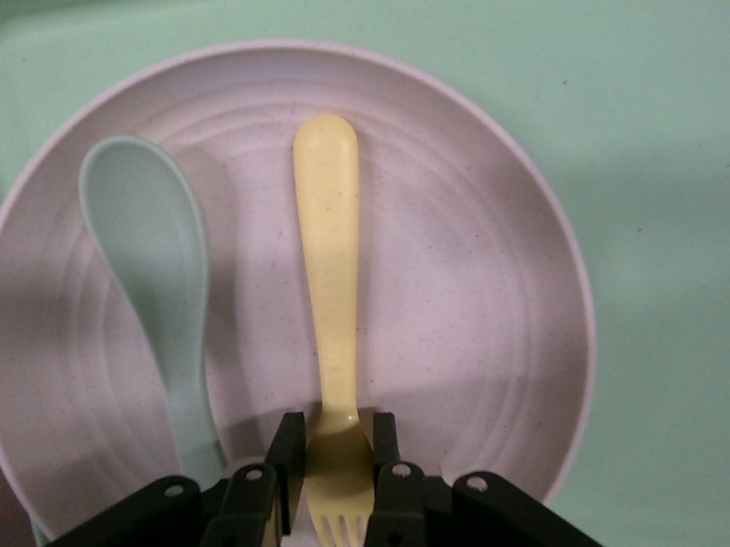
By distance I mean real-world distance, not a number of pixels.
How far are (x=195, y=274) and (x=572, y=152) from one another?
13.9cm

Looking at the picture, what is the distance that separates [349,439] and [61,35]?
17.4 cm

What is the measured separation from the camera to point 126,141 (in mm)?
131

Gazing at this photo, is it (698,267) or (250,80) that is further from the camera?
(698,267)

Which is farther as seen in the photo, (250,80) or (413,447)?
(413,447)

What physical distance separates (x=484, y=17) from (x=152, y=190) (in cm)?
12.7

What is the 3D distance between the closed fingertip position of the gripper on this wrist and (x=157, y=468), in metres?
0.070

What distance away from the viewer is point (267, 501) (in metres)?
0.104

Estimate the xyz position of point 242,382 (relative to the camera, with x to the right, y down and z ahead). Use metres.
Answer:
(-0.047, 0.040, 0.164)

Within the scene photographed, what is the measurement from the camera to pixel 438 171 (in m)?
0.155

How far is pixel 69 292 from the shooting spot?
151mm

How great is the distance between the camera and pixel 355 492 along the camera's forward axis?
0.154 meters

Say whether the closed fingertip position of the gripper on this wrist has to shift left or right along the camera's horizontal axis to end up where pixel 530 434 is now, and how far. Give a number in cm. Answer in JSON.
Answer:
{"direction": "right", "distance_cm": 7.0}

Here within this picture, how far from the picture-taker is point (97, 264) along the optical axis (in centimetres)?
15.2

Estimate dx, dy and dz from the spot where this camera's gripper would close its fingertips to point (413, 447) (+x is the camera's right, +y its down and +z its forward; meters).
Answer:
(0.028, 0.005, 0.003)

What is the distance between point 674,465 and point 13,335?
24.5cm

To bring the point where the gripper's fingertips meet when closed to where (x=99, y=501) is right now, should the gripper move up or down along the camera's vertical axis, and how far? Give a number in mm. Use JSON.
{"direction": "down", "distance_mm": 22}

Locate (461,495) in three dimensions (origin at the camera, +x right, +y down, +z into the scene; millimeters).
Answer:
(23, 53, 106)

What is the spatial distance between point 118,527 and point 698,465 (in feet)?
0.661

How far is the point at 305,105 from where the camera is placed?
0.147 metres

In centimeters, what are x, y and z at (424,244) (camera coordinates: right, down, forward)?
(2.0, -1.1, 15.9)

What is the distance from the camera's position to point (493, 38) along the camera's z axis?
0.508 ft

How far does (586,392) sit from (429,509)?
0.071m

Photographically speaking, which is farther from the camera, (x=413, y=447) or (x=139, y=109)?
(x=413, y=447)

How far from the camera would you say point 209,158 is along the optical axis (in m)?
0.151
